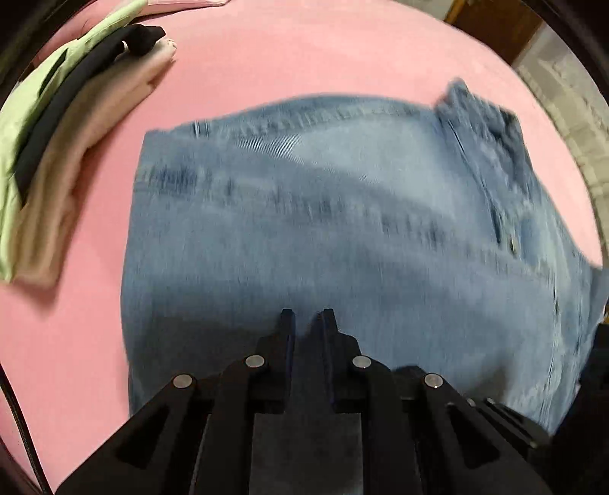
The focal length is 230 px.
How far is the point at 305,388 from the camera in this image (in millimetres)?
119

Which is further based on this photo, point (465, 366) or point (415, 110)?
point (415, 110)

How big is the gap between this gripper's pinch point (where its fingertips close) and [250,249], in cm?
5.1

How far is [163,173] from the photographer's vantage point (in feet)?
0.461

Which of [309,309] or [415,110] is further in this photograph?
[415,110]

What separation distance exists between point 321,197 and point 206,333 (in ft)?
0.358

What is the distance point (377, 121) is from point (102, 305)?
254 mm

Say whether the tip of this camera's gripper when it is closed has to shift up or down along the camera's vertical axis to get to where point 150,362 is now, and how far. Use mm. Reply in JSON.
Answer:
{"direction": "down", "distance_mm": 31}

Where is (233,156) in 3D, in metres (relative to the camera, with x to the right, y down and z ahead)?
(-0.049, -0.071, 0.149)

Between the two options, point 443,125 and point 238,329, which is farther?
point 443,125

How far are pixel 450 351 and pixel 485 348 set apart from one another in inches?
1.50

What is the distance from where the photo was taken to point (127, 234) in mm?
131

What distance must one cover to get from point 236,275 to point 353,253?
0.235 ft

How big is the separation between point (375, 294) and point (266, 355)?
82 millimetres

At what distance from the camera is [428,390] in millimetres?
61

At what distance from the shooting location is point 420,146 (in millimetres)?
173

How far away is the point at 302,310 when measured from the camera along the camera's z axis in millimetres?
132

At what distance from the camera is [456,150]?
7.14 inches

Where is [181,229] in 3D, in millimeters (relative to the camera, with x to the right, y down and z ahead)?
(-77, -18, 135)

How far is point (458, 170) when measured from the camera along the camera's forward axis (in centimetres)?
17.7

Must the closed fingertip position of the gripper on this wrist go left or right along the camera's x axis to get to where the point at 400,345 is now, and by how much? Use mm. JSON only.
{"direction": "right", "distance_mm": 61}

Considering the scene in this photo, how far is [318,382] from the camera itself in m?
0.120

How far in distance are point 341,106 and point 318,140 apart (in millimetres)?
48

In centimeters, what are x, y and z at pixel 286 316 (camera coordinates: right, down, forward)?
(-0.9, 3.0, 11.9)

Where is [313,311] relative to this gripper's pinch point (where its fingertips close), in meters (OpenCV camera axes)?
(0.006, -0.004, 0.002)
